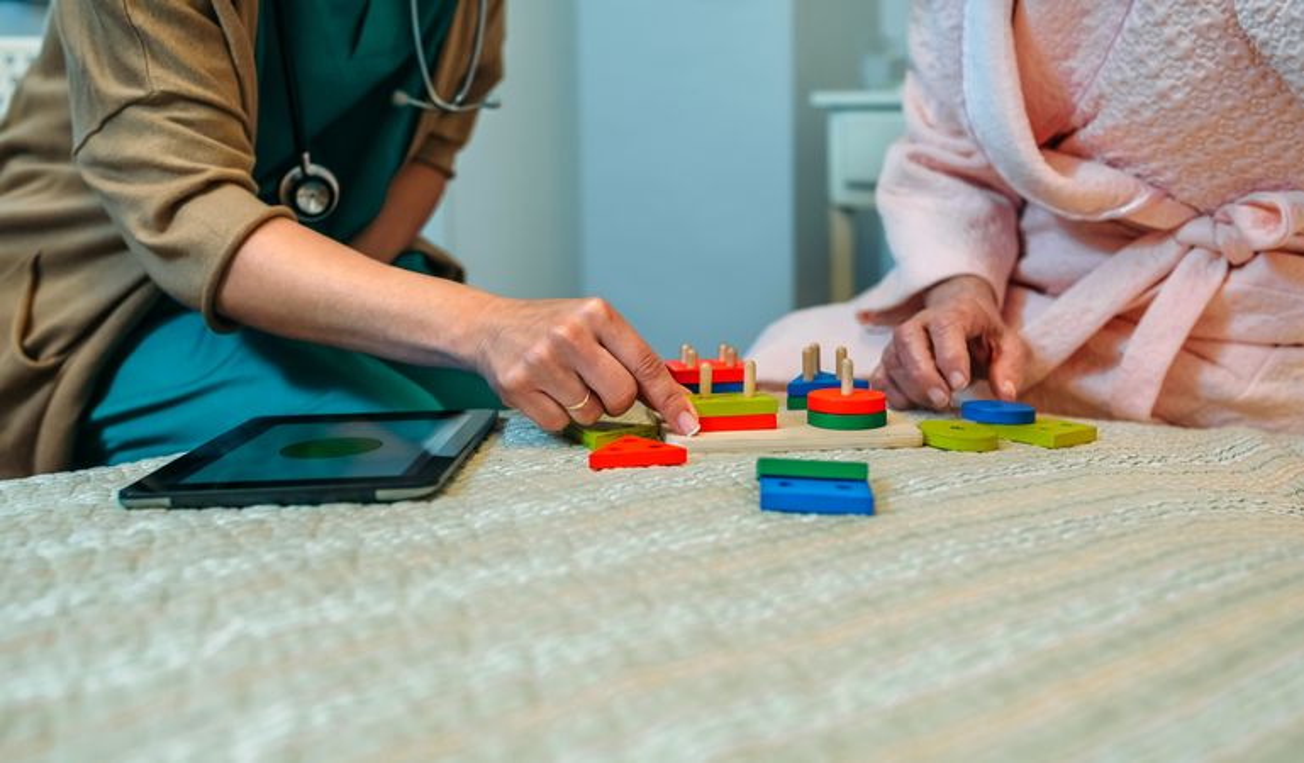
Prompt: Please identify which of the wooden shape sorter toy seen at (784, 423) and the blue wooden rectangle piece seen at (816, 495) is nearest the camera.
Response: The blue wooden rectangle piece.

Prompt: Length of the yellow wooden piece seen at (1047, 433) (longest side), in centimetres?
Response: About 6.8cm.

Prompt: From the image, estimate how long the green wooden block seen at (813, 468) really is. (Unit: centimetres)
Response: About 6.3cm.

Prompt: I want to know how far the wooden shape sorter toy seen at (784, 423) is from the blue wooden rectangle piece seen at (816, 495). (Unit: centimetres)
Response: About 22.7cm.

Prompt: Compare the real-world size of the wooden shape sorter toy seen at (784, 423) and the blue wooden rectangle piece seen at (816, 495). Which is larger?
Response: The wooden shape sorter toy.

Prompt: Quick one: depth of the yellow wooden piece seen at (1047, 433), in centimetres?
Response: About 117.1cm.

